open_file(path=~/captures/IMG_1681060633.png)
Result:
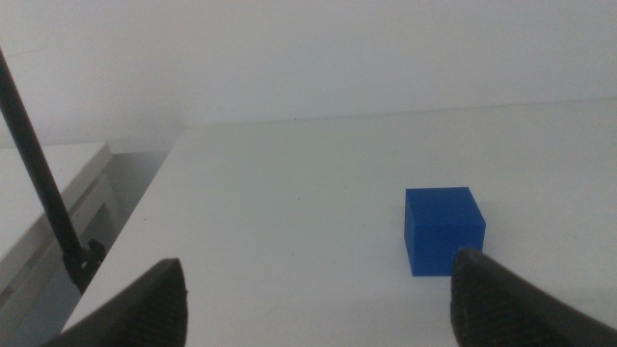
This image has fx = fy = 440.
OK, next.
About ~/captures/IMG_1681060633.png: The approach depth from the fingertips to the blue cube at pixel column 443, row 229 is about 6.8 inches.
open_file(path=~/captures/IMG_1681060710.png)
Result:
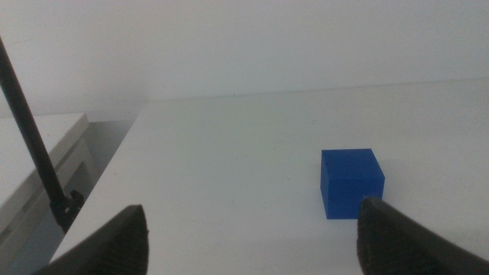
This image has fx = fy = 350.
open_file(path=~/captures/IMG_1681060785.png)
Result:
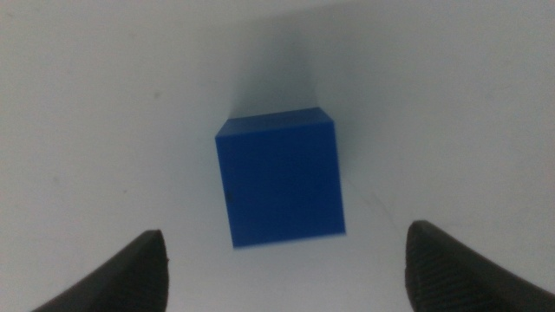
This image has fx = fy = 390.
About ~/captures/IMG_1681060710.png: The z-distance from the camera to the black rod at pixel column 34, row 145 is 16.7 inches.
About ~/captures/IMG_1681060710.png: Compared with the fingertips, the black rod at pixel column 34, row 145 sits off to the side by 10.2 inches to the left.
